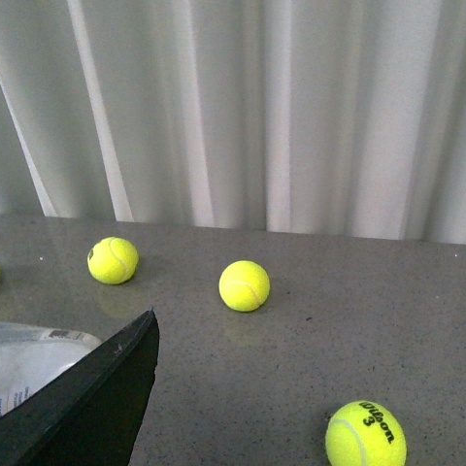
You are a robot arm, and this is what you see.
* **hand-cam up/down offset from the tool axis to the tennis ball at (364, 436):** 23 centimetres down.
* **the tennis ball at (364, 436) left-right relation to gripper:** Right.
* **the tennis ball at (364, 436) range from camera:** 31 centimetres.
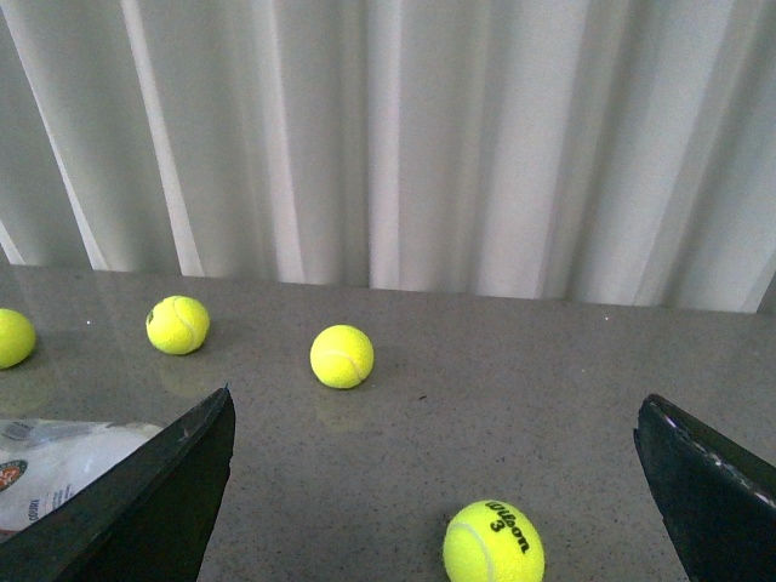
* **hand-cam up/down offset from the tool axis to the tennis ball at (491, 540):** 23 centimetres down.
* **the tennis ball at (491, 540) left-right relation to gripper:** Right.
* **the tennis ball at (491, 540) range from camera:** 31 centimetres.
